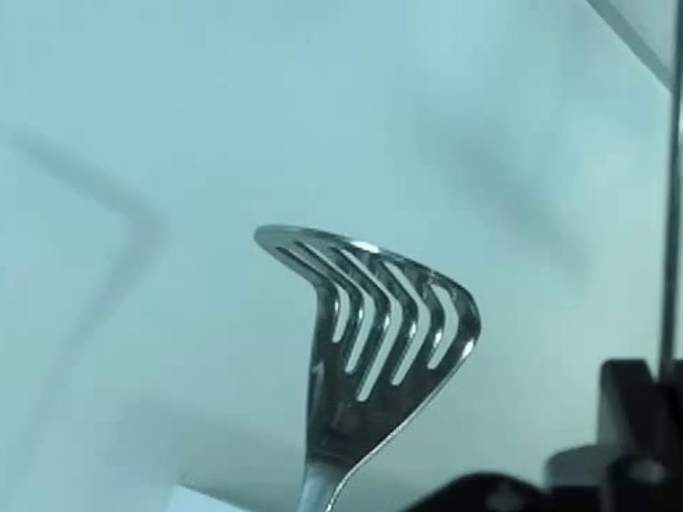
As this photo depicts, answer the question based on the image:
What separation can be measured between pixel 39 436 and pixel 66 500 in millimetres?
33

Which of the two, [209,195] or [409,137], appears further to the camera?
[409,137]

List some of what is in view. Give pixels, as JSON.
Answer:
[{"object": "shaft", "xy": [676, 134]}]

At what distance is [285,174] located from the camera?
1.777ft

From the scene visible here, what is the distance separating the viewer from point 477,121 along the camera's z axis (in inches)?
25.19

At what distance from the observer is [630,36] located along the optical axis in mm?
732

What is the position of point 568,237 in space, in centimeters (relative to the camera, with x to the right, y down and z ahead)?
(16.1, -1.3, 70.9)

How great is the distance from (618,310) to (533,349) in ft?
0.348

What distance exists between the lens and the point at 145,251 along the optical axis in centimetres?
48.9

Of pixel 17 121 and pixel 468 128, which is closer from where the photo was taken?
pixel 17 121

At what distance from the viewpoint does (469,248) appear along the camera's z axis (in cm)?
64.1

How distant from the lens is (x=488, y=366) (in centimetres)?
66.1

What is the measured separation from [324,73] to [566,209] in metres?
0.234

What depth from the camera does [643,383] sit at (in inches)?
5.88

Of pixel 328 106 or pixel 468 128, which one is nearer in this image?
pixel 328 106

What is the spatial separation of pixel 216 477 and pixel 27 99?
20.3 cm

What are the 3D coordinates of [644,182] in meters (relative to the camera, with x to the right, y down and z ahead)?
(0.234, -0.057, 0.770)

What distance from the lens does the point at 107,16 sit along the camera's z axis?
471mm
